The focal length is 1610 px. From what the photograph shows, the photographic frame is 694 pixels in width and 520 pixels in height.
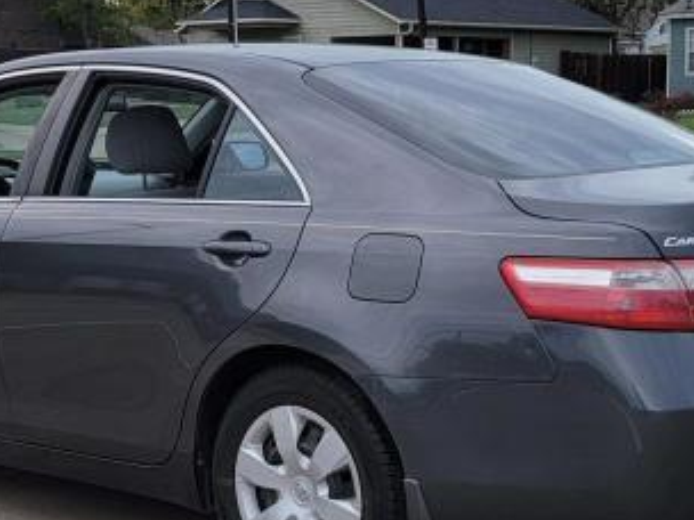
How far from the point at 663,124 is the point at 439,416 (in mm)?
1749

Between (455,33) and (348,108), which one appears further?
(455,33)

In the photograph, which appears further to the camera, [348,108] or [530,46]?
[530,46]

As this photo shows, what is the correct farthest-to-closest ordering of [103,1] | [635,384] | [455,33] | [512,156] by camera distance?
1. [103,1]
2. [455,33]
3. [512,156]
4. [635,384]

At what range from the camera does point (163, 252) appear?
4544 millimetres

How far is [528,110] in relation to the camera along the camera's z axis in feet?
15.9

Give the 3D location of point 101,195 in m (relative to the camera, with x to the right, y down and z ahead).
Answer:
(-0.73, -0.19, 4.90)

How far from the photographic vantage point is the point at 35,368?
4.90 m

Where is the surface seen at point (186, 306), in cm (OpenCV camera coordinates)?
(-44, 13, 445)

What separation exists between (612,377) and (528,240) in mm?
400

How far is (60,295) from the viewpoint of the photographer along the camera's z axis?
4.80 meters

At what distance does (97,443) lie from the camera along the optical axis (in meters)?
4.75

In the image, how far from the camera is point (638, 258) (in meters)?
3.76

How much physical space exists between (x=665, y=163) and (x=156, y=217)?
4.82ft

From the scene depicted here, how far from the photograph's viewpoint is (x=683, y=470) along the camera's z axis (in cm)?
371

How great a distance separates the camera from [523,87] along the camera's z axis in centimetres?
512

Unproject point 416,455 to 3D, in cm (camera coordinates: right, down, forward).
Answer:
(17, 48, 393)

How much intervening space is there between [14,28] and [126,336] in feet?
234

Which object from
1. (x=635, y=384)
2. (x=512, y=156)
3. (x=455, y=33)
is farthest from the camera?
(x=455, y=33)

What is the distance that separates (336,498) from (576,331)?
2.72ft

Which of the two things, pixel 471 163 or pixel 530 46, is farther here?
pixel 530 46

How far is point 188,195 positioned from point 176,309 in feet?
1.28

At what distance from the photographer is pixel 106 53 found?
201 inches
